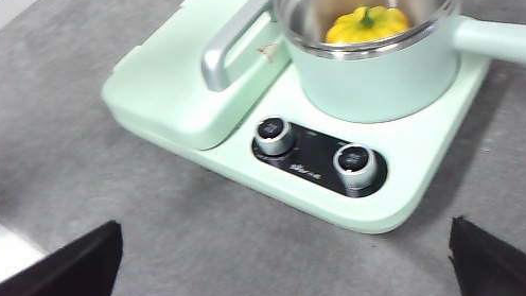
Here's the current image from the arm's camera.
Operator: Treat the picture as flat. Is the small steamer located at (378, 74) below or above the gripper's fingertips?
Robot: In the picture, the small steamer located at (378, 74) is above the gripper's fingertips.
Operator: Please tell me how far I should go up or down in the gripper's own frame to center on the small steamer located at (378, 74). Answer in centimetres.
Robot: The gripper should go 3.4 centimeters down.
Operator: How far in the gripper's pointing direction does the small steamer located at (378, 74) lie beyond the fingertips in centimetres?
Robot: Looks like 27.3 centimeters.
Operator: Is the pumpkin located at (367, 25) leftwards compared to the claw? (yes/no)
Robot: no
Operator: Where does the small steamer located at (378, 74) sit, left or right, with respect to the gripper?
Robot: For the small steamer located at (378, 74), it's right.
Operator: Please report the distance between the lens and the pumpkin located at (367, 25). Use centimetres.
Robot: Around 44.6 centimeters.
